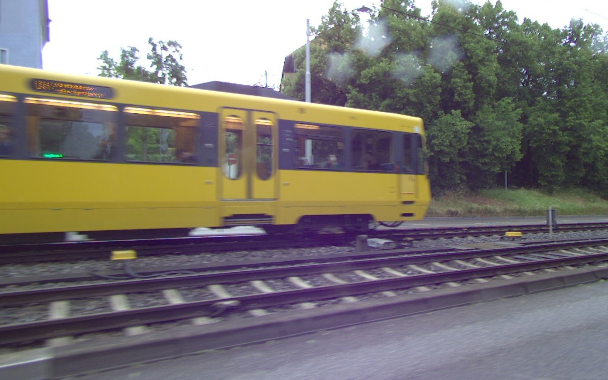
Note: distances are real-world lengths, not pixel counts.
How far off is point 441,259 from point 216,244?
16.7ft

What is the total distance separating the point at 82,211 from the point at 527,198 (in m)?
33.5

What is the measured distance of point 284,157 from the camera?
39.5 ft

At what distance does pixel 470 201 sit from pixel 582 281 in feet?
70.6

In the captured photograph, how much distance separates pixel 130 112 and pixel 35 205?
11.9 ft

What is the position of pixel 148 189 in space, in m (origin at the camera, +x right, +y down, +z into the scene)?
(-3.22, -0.02, 8.77)

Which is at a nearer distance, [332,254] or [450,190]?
[332,254]

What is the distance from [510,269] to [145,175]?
7.27 meters

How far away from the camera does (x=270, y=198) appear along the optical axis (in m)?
10.1

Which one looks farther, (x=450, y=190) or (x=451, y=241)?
(x=450, y=190)

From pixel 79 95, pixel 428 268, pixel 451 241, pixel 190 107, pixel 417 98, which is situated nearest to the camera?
pixel 428 268

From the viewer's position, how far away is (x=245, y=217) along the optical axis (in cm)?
983

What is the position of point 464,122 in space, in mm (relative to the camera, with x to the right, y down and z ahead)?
(10275, -4141, 26931)

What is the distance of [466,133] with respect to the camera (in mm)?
30372

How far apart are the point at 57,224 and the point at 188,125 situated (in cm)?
457

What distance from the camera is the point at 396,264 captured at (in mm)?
8038

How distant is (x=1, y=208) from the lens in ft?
24.9

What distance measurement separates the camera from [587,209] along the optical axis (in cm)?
3432

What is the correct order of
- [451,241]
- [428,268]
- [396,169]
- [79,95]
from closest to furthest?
1. [428,268]
2. [79,95]
3. [451,241]
4. [396,169]

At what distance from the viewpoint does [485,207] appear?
2829 centimetres

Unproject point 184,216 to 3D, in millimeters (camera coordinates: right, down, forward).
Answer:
(-2585, 546, 9150)

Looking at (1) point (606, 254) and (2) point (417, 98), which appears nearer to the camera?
(1) point (606, 254)

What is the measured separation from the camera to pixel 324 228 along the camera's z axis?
37.0 ft
